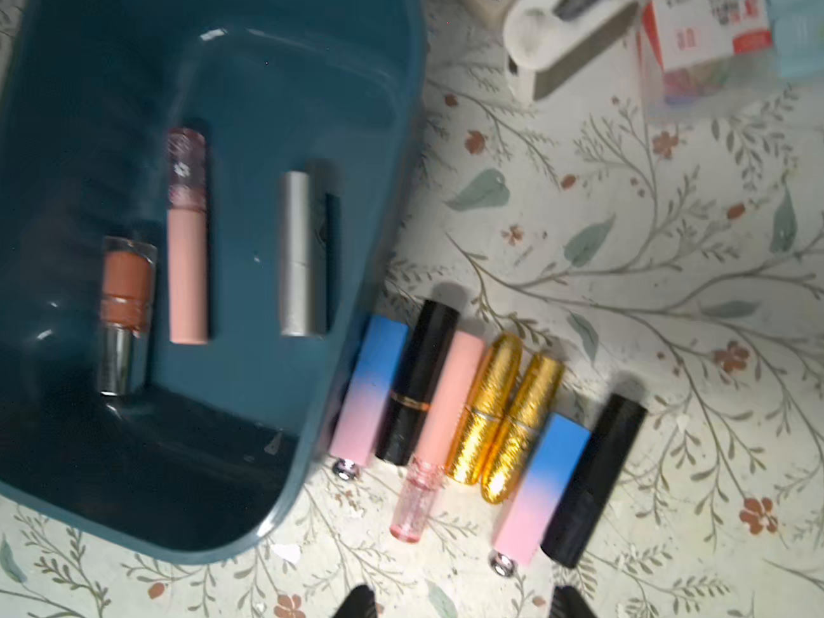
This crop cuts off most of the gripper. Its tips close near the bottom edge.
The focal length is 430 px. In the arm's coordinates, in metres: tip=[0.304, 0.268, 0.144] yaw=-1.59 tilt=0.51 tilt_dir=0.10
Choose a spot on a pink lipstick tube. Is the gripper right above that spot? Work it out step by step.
Pink lipstick tube: pixel (185, 142)
Going straight down, the gripper lands at: (487, 489)
Error right in the picture ≈ -0.156 m
Error up in the picture ≈ 0.163 m
Picture right, in the arm's axes = (cos(yaw), sin(yaw)) = (cos(-1.59), sin(-1.59)) = (-0.019, -1.000)
Picture up, in the arm's axes = (-sin(yaw), cos(yaw)) = (1.000, -0.019)
Move = error right · picture right + error up · picture up = -0.156 · (-0.019, -1.000) + 0.163 · (1.000, -0.019) = (0.166, 0.153) m
Target = tip + move = (0.304, 0.268) + (0.166, 0.153) = (0.470, 0.421) m
Distance to move = √(0.166² + 0.153²) = 0.226 m
Lined up (within 0.02 m)? 0.226 ≥ 0.02, so no
